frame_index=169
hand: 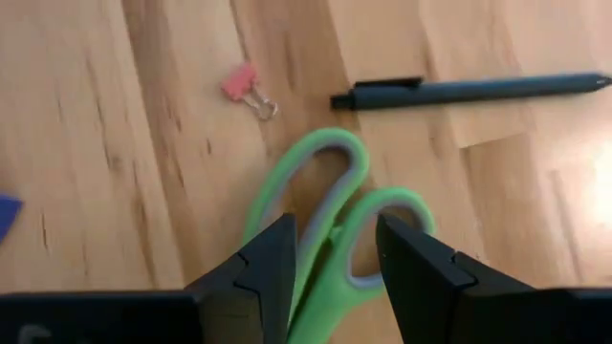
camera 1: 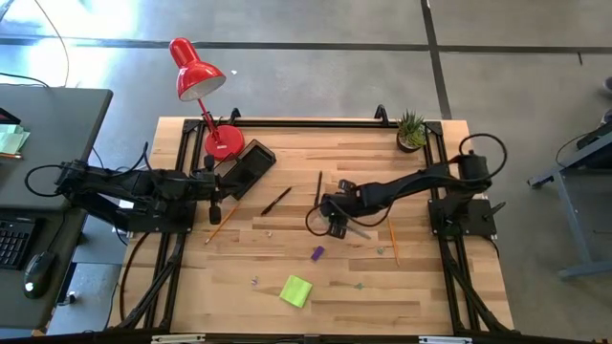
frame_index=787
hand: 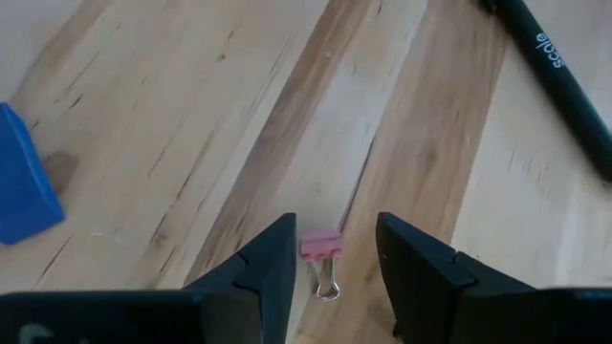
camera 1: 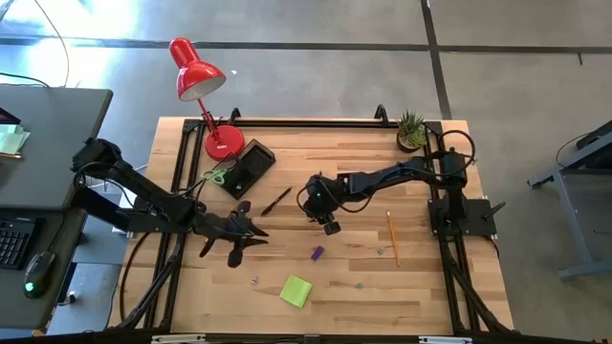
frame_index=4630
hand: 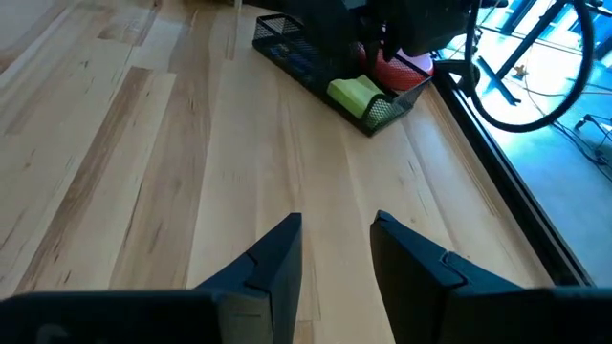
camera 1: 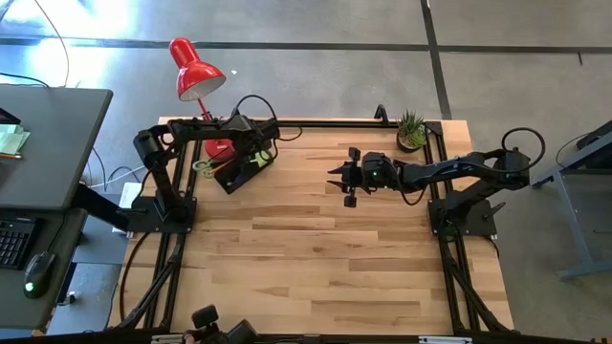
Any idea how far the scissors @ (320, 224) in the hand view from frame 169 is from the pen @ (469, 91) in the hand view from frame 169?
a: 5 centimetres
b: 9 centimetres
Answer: b: 9 centimetres
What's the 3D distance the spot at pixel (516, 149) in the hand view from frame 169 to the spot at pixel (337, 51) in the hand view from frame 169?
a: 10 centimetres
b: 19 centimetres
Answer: a: 10 centimetres
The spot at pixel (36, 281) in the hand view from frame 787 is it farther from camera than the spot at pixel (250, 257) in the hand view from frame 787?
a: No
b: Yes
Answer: b: Yes
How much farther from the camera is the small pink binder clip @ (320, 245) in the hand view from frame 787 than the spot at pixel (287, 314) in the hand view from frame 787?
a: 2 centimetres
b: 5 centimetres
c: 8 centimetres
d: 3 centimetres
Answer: d: 3 centimetres
